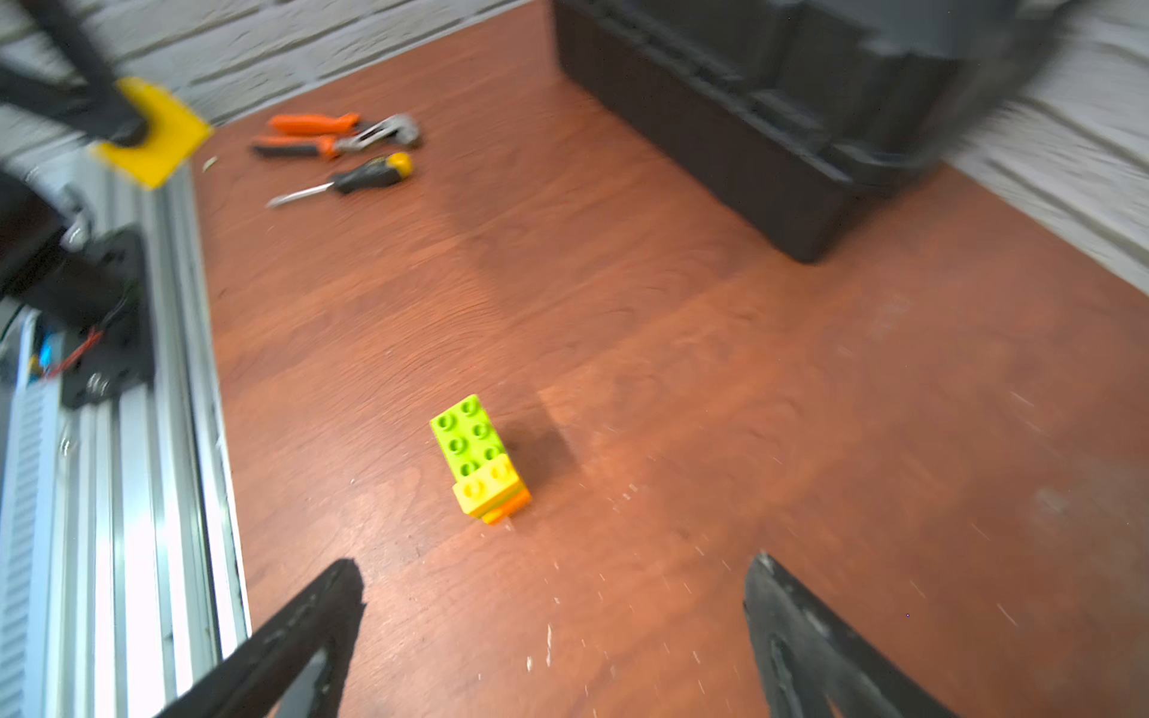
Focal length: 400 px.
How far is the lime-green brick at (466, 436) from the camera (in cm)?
23.3
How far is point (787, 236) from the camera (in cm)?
34.3
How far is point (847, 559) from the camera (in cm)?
25.1
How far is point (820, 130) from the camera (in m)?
0.268
